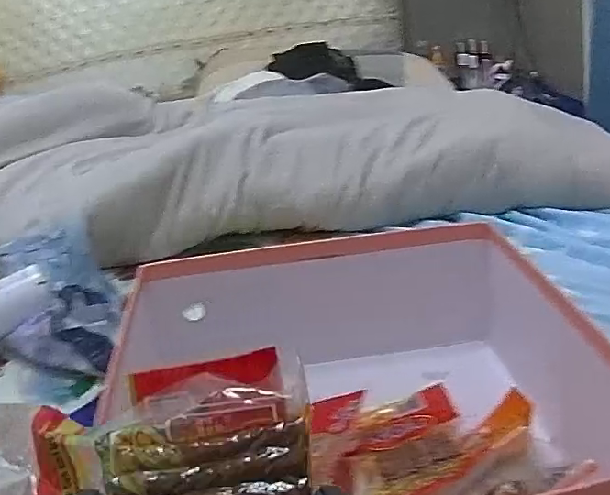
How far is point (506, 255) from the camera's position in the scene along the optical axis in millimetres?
545

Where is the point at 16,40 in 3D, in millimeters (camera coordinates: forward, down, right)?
(1871, -650, -839)

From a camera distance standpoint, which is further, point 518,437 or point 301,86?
point 301,86

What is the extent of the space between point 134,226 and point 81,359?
0.266 m

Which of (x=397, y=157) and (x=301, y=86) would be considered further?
(x=301, y=86)

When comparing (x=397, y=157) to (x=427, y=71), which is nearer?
(x=397, y=157)

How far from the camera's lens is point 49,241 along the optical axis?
76.7 centimetres

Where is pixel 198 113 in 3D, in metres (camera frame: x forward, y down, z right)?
(1.265, -0.256, -0.195)

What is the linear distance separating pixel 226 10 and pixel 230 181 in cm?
128.6

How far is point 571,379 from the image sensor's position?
1.438ft

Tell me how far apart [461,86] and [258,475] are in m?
2.056

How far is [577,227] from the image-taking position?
846 mm

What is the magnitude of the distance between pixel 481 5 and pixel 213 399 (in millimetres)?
2244

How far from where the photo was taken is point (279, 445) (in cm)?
14.4

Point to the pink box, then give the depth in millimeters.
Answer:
[599,361], 392 millimeters

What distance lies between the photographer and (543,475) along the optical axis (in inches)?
15.30

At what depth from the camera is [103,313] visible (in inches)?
25.72

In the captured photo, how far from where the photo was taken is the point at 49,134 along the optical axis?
0.997m
